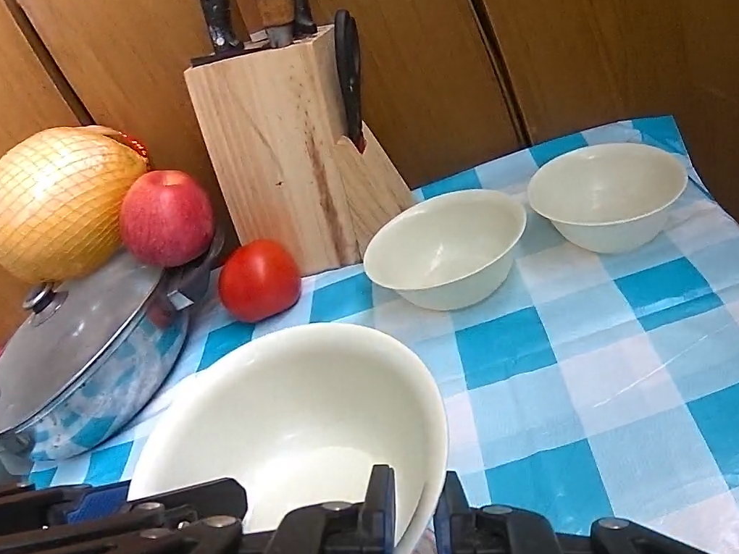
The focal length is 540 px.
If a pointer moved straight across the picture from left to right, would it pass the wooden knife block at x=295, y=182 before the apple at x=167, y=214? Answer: No.
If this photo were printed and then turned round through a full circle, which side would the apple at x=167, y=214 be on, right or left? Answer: Left.
